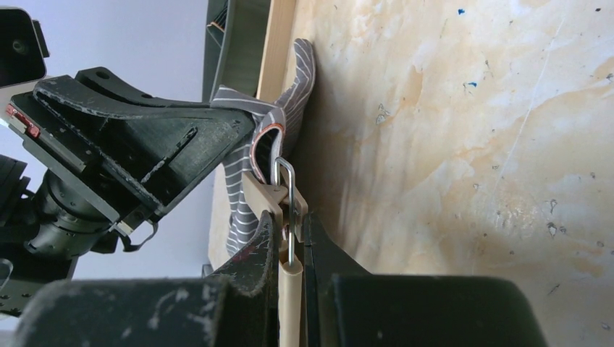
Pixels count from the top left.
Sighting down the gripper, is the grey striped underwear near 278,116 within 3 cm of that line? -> yes
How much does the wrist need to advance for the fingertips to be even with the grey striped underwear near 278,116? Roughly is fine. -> Roughly 6 cm.
